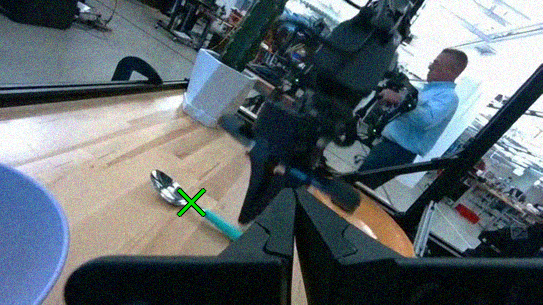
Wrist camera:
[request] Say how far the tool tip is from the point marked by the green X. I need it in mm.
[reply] About 301 mm
